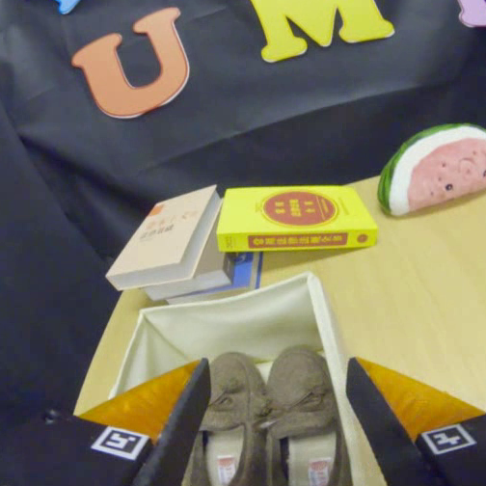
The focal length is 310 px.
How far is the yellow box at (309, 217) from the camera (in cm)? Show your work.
Actual size ≈ 25.3 cm
Edges: (219, 220), (371, 216)
Apparent size = √((371 - 219)² + (220 - 216)²) = 152 px
Depth = focal length · actual size / apparent size = 310 · 25.3 / 152 = 51.6 cm
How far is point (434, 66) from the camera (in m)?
0.654
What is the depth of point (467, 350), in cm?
28.0
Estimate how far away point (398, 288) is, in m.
0.406
